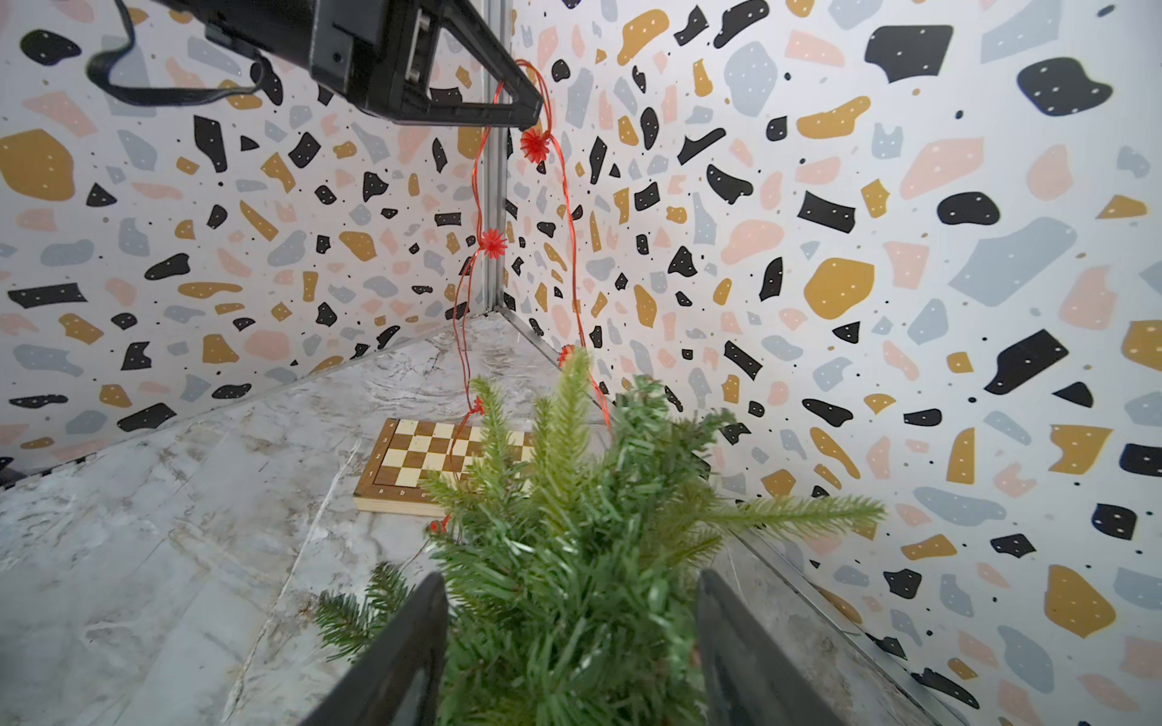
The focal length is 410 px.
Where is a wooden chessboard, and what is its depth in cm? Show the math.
Pixel: (417, 447)
Edge pixels: (414, 514), (423, 421)
Apparent span = √((423 − 414)² + (514 − 421)²) = 93 px
Actual span ≈ 12.4 cm
Distance = focal length × actual span / apparent span = 410 × 12.4 / 93 = 54.7 cm
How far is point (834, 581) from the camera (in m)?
0.528
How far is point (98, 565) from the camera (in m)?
0.430
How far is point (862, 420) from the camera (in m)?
0.443
